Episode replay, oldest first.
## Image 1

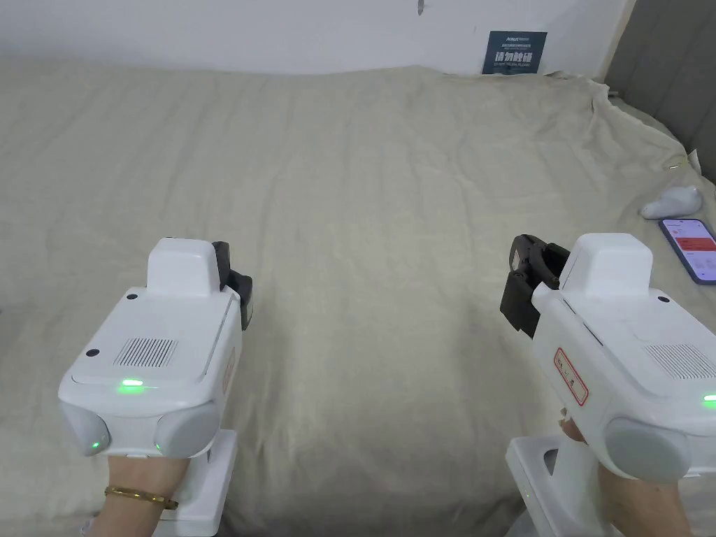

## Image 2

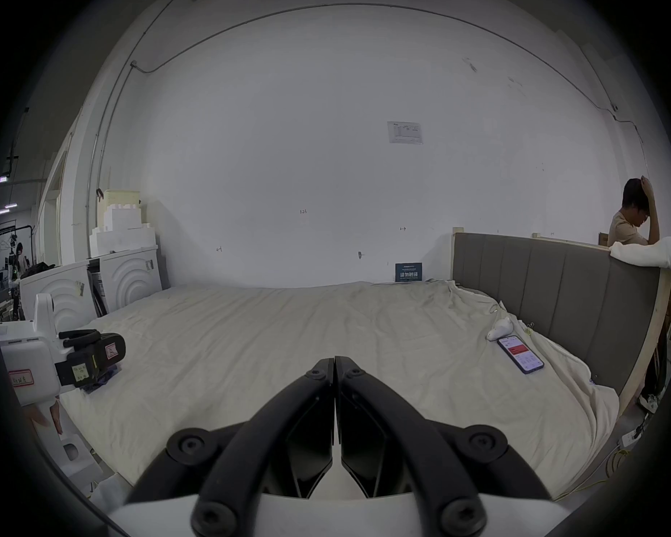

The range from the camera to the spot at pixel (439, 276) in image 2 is 124.2 cm.
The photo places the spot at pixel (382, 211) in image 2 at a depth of 120.2 cm.
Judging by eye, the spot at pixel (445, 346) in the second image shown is 50.6 cm from the camera.
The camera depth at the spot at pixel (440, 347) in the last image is 50.5 cm.
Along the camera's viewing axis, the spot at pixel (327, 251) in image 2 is 127.0 cm out.
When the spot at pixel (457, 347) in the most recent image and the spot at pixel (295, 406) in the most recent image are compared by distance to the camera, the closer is the spot at pixel (295, 406) in the most recent image.
